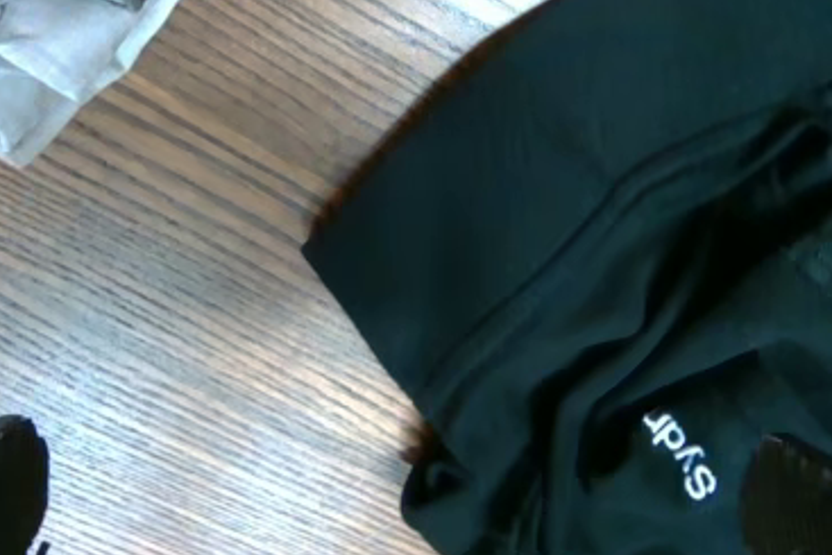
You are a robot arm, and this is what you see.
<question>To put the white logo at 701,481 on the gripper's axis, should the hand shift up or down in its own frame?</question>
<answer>Go down.</answer>
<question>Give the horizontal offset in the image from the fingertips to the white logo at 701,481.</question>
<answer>8.4 centimeters right, approximately.</answer>
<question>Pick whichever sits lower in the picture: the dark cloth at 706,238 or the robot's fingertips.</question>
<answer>In the picture, the robot's fingertips appear lower than the dark cloth at 706,238.</answer>
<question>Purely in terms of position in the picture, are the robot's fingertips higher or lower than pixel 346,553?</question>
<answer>The robot's fingertips are higher in the picture.</answer>
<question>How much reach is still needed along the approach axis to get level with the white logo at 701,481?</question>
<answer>It's 7.7 centimeters.</answer>
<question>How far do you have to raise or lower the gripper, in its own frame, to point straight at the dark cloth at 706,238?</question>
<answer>Move the gripper 3.2 centimeters down.</answer>
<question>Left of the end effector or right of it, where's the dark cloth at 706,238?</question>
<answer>Hmm, right.</answer>
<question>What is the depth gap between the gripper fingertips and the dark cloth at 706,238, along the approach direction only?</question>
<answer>Close to 11.6 centimeters.</answer>
